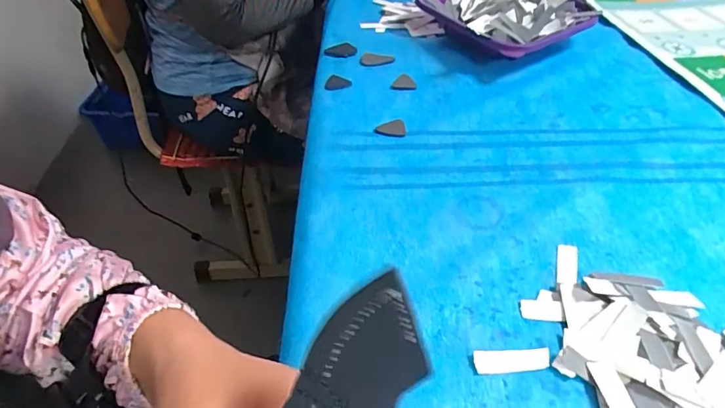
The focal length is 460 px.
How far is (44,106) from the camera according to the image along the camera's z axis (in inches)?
45.35

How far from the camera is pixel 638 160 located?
39.1 centimetres

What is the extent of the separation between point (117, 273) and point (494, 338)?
9.33 inches

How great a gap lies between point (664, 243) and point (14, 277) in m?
0.424

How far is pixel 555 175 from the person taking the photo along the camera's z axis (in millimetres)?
386

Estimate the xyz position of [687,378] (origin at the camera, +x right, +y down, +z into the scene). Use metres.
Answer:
(0.183, 0.098, 0.259)

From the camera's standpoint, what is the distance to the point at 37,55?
1.105 metres

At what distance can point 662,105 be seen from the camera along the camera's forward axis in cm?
44.0

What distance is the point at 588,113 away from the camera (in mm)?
435

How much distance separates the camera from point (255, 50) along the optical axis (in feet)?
2.208

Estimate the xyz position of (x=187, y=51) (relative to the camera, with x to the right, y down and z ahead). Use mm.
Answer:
(-243, -212, 644)

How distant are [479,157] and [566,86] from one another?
0.459ft

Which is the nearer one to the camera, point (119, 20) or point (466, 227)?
point (466, 227)

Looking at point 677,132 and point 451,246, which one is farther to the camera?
point 677,132

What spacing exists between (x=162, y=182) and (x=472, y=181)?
3.488 feet

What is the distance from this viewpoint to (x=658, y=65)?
47.8 centimetres

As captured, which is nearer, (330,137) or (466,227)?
(466,227)

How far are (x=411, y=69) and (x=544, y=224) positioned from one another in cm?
21.8

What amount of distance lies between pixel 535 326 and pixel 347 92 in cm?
28.4

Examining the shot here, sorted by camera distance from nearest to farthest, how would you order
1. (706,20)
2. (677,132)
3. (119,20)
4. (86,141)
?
(677,132) < (706,20) < (119,20) < (86,141)

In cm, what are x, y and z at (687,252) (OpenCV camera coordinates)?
(23.5, 3.5, 33.4)

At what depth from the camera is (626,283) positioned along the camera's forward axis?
1.012 ft

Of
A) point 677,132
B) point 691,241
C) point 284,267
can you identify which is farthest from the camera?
point 284,267
